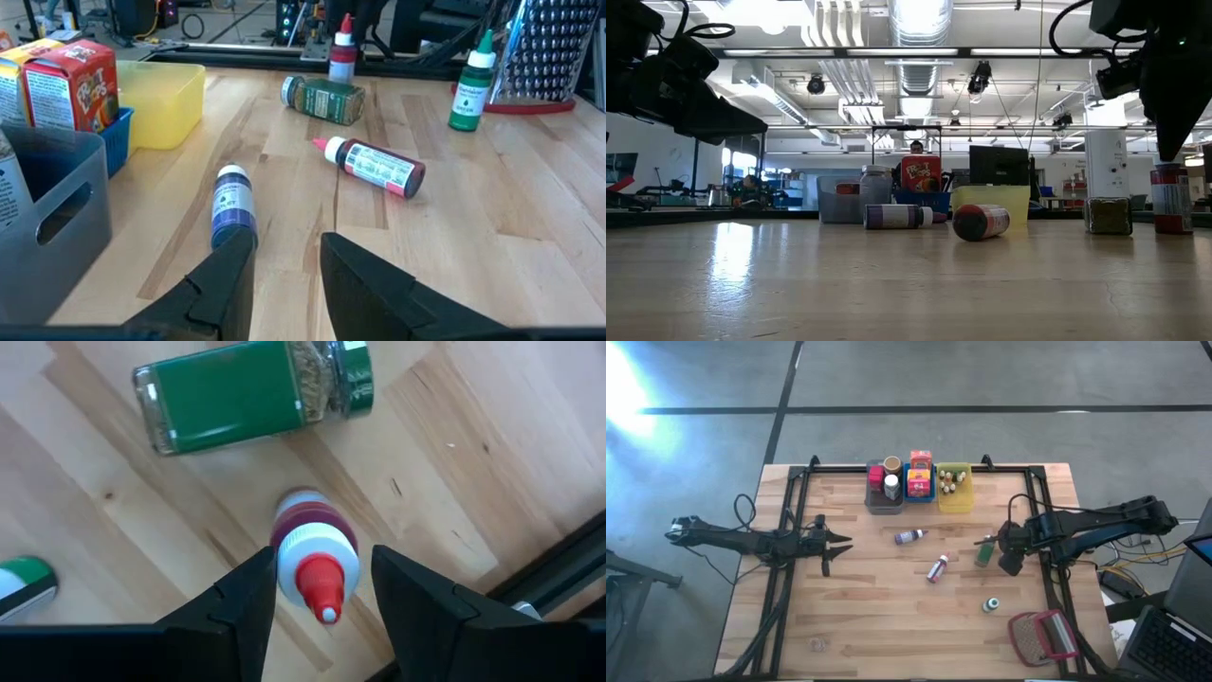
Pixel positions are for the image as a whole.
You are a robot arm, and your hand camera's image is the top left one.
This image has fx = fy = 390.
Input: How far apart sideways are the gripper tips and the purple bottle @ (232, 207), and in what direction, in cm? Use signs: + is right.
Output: -2.6
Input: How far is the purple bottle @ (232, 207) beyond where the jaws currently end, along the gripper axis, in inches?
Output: 6.8
